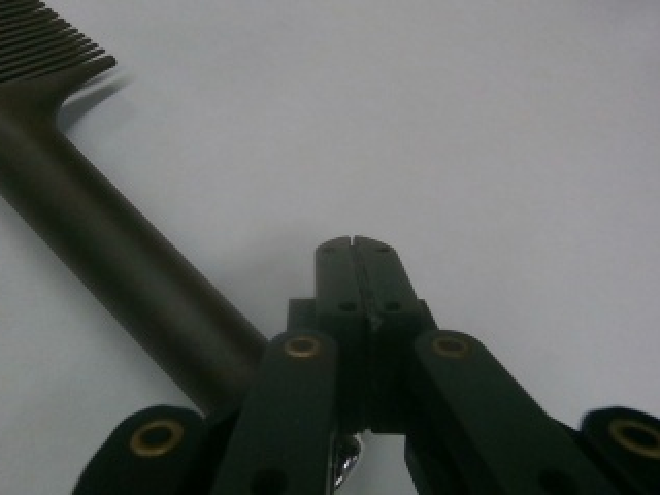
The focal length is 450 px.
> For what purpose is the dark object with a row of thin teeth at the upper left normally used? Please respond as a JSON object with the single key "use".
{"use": "combing or detangling hair"}
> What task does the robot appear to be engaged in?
Possibly approaching an item to grasp it.
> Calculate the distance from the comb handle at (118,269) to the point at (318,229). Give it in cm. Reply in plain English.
Just about 6.0cm.
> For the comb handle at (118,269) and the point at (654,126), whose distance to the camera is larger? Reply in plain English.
The point at (654,126).
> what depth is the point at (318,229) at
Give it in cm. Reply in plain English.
Roughly 12.7cm from the viewpoint.
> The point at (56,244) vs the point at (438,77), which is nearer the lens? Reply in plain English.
I'd say the point at (56,244).
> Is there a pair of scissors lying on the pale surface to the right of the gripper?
No, there is not.
